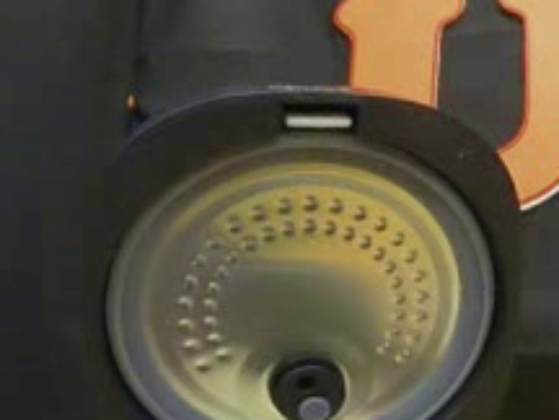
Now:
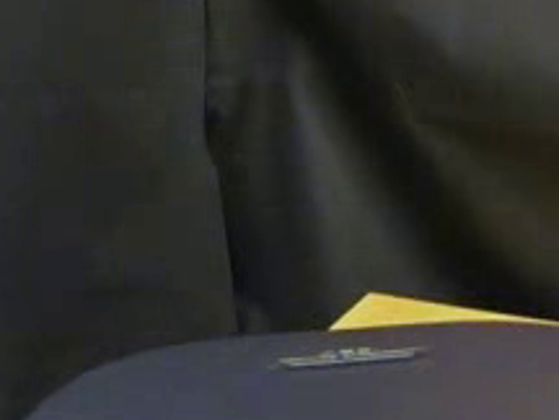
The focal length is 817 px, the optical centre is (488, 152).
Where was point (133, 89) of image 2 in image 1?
[74, 313]
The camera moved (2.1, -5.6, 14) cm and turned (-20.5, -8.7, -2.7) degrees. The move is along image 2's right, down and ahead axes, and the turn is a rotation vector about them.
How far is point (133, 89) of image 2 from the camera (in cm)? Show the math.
Match in image 1: (74, 313)
Lens distortion: too large to triangulate
Depth by eye ~ 79.2 cm
